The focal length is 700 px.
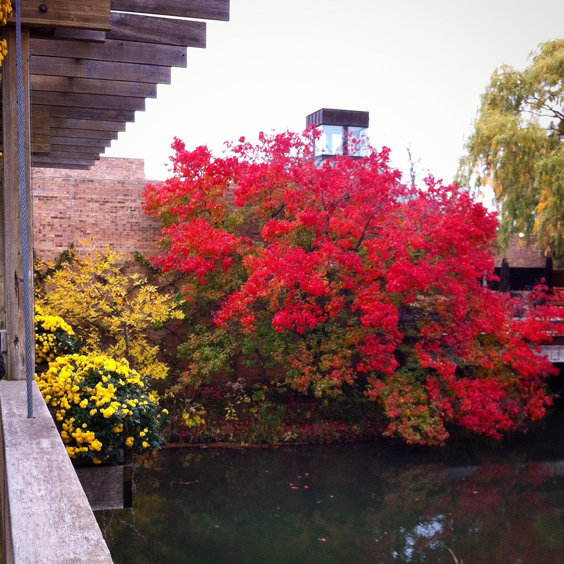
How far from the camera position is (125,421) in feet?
16.5

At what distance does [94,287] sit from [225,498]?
14.4ft

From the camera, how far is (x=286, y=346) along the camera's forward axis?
12.2 metres

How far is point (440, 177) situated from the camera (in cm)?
1158

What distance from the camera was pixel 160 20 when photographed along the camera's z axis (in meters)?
4.35

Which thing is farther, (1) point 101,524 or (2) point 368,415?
(2) point 368,415

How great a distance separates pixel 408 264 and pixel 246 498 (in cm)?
419

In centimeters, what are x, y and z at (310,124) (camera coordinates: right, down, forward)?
(49, -270, 1203)

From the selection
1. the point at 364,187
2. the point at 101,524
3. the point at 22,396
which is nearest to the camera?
the point at 22,396

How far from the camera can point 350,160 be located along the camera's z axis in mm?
11422

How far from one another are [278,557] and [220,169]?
6610 mm

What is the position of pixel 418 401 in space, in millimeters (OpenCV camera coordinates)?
(2263, 1982, 11609)

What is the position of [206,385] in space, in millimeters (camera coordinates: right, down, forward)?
(-1389, 1894, 12836)

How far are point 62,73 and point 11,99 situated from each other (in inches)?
41.0

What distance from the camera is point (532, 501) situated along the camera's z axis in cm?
993

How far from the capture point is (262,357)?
43.8 feet

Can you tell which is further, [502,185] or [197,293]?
[502,185]

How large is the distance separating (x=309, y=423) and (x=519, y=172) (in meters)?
7.77

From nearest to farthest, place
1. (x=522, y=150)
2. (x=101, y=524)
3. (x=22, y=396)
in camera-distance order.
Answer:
(x=22, y=396), (x=101, y=524), (x=522, y=150)

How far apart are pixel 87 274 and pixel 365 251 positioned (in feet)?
15.3

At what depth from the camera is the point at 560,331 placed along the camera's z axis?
1345 centimetres

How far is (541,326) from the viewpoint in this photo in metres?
12.1

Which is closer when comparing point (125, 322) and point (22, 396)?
point (22, 396)
